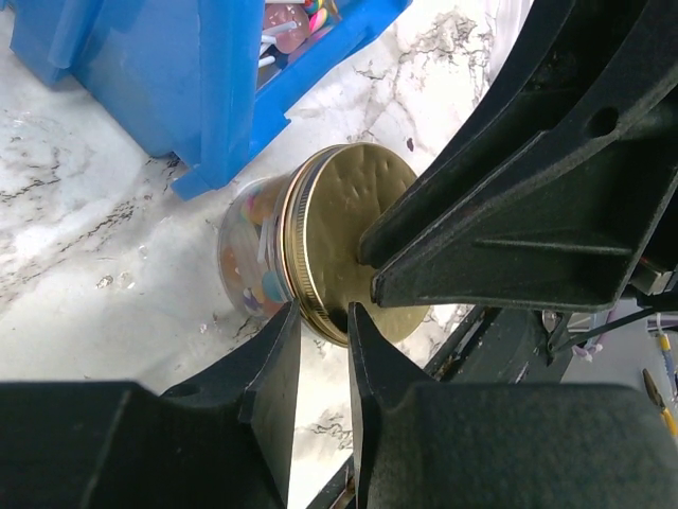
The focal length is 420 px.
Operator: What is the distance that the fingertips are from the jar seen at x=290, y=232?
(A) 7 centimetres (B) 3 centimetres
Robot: (B) 3 centimetres
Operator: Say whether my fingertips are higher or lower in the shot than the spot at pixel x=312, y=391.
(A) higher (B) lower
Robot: (A) higher
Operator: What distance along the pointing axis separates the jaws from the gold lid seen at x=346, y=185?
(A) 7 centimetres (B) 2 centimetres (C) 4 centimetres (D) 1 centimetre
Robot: (C) 4 centimetres
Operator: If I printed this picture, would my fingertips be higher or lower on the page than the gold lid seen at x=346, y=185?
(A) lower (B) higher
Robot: (A) lower
